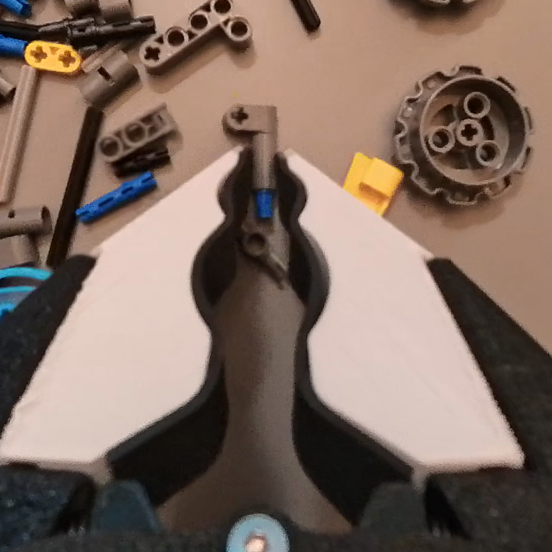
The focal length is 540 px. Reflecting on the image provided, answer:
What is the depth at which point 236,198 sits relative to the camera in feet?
0.39

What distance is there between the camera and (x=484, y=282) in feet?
0.53

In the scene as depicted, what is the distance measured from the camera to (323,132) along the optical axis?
15.5cm

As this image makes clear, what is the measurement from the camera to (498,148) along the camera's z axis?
0.15m

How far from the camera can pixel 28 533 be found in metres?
0.06

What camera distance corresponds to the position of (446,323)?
84mm

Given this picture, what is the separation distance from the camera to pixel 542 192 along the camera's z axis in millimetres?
160
